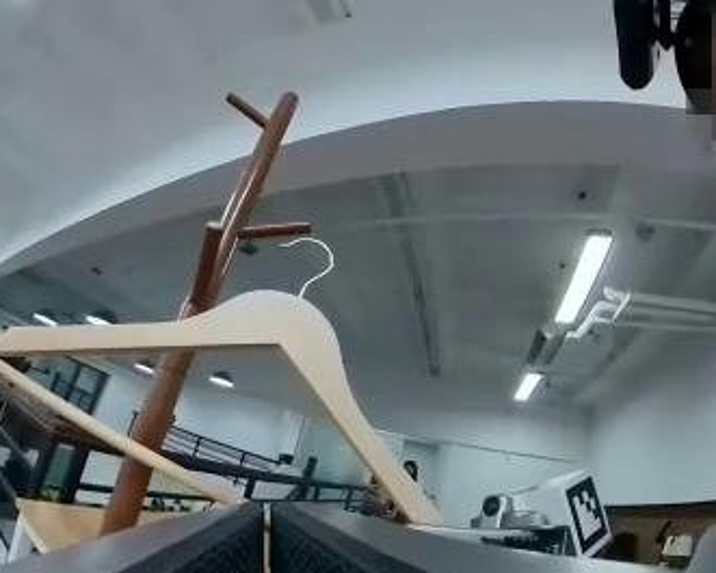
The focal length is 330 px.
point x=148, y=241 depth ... 11.5 feet
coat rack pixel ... x=204, y=280
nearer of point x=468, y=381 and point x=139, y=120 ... Point x=139, y=120
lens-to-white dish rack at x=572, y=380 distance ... Not in this picture
